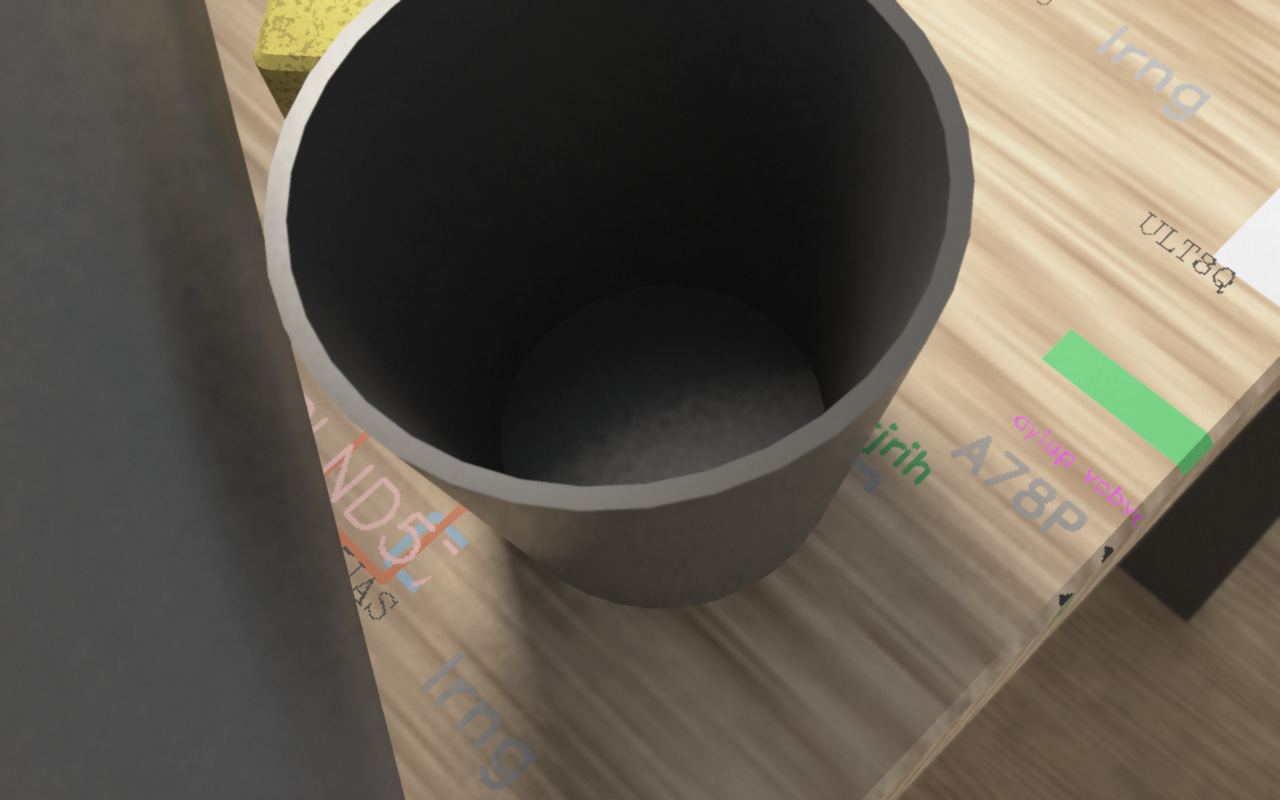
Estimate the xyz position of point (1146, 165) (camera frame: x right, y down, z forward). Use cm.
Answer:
(9.6, -4.5, 28.4)

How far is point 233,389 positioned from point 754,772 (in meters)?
0.10

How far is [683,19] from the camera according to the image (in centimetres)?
22.3

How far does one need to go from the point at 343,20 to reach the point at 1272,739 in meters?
0.95

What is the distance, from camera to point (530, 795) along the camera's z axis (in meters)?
0.24

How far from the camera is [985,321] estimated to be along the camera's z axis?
0.897 feet

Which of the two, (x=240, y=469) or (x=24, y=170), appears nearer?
(x=24, y=170)

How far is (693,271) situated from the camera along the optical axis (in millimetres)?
273

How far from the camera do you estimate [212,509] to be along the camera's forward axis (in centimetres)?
18.6

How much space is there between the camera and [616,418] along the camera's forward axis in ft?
0.88

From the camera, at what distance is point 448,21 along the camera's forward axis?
0.705 ft

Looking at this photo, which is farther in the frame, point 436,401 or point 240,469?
point 436,401

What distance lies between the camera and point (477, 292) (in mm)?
252

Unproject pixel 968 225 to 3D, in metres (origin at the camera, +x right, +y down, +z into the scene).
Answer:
(0.041, -0.022, 0.184)

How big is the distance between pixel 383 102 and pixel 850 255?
0.08m

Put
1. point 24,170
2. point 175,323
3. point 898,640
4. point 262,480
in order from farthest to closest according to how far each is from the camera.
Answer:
point 898,640
point 262,480
point 175,323
point 24,170

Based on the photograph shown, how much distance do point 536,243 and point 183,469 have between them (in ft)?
0.31

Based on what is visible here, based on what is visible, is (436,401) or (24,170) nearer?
(24,170)

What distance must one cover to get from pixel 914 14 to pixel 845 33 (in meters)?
0.10

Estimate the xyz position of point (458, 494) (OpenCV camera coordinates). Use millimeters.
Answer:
(-23, 12, 187)

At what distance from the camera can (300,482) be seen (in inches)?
9.77

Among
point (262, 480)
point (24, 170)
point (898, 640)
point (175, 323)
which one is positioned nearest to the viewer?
point (24, 170)

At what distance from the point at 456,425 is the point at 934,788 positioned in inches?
34.05
